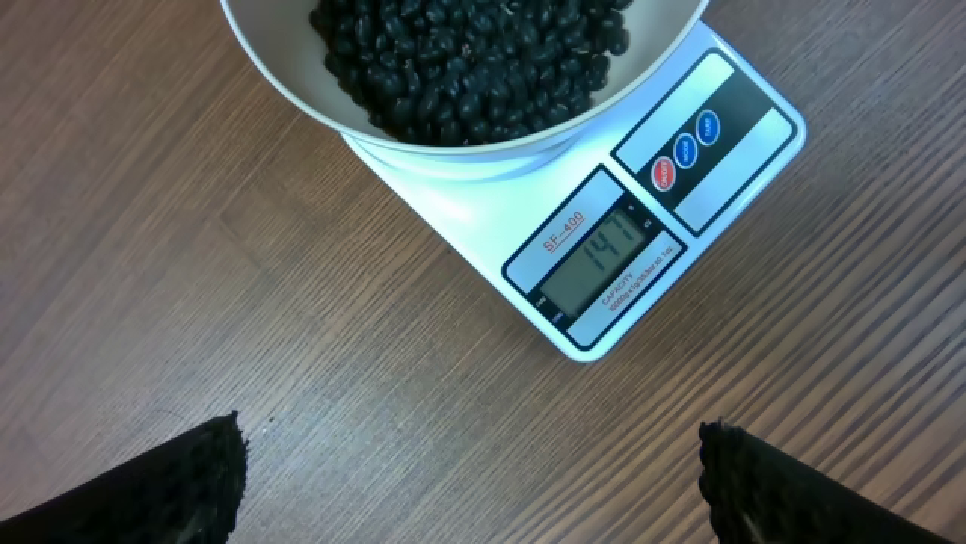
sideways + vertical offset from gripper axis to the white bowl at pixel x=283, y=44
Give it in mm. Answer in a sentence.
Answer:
To aim the arm at the white bowl at pixel x=283, y=44, jog it 74 mm left and 69 mm up.
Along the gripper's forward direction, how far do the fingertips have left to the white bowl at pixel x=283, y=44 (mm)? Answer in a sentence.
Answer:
The gripper's remaining advance to be level with the white bowl at pixel x=283, y=44 is 126 mm.
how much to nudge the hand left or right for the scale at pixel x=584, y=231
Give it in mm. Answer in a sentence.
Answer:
With respect to the gripper tips, the lateral displacement of the scale at pixel x=584, y=231 is 46 mm right.
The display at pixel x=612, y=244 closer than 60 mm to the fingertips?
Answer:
no
